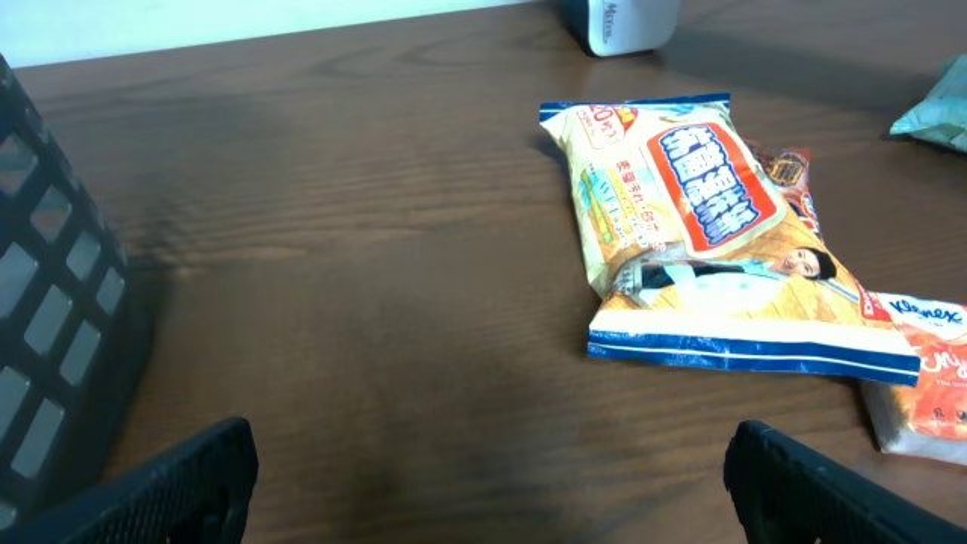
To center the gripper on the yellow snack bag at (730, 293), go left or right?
right
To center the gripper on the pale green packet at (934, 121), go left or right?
right
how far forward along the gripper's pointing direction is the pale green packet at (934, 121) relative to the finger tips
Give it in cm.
about 27.7 centimetres
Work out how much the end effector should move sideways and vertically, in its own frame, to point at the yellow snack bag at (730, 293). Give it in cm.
10.4 centimetres right, 2.8 centimetres down
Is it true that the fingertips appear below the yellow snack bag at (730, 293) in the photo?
yes
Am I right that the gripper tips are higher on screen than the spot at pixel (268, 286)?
no
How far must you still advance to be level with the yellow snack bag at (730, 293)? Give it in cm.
about 11.3 centimetres
